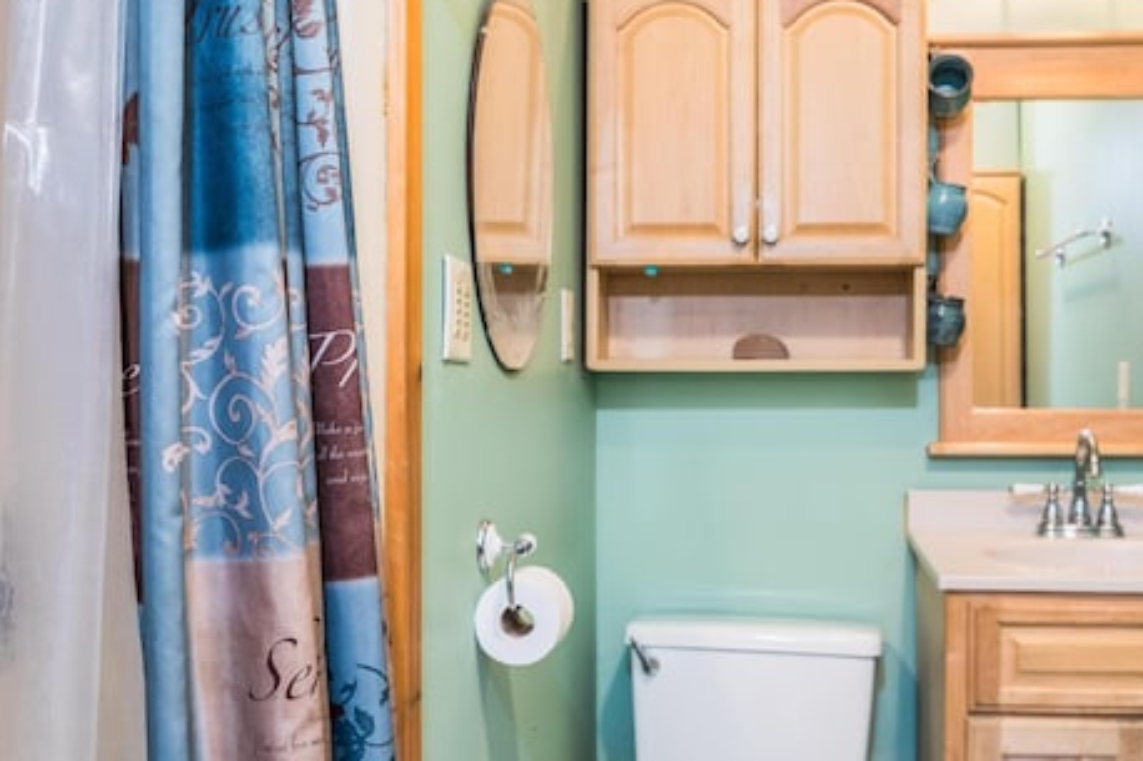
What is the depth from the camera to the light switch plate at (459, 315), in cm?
139.4
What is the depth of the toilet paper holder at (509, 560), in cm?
149.2
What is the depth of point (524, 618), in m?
1.437
